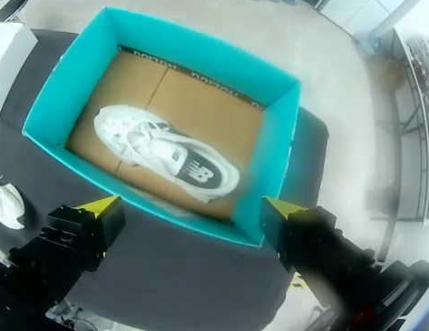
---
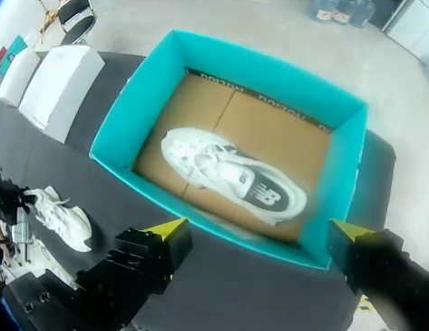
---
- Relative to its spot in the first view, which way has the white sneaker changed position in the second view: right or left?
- Right
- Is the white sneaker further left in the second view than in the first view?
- No
